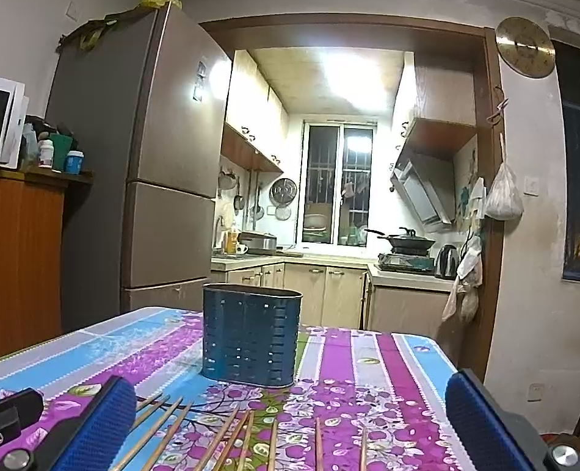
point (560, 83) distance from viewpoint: 152.2cm
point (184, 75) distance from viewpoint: 128.8cm
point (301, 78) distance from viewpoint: 302.4cm
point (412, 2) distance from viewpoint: 161.3cm
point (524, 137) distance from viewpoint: 149.2cm
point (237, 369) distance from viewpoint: 52.7cm
